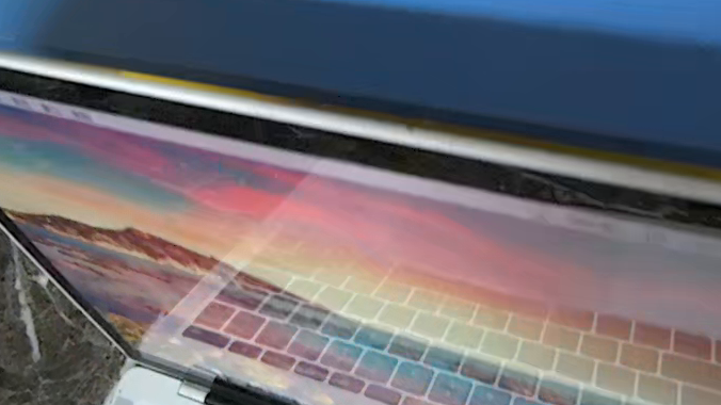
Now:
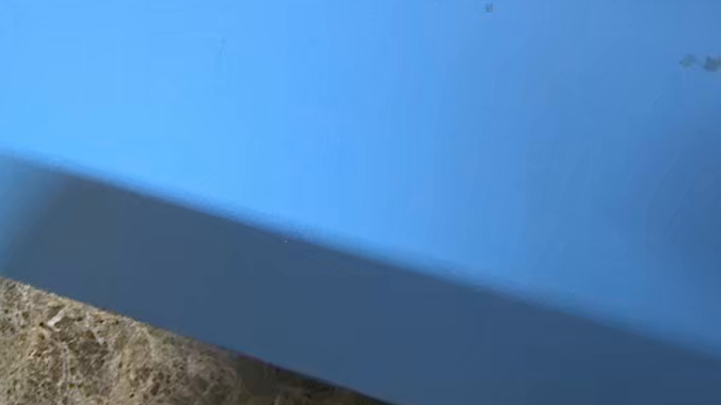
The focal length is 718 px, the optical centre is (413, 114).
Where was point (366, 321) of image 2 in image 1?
[309, 41]
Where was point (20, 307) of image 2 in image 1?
hidden
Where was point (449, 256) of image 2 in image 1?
out of view
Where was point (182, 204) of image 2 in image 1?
out of view
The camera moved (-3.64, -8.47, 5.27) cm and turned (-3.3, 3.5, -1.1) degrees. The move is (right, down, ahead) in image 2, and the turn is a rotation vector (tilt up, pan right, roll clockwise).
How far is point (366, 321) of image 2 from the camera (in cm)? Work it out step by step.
Same point in image 1: (309, 41)
Lens distortion: small, but non-square pixels can throw off triangulation
Estimated depth ≈ 17.9 cm
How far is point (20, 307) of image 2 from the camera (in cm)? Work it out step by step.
Same point in image 1: hidden, so can't triangulate
Estimated depth ≈ 36.0 cm
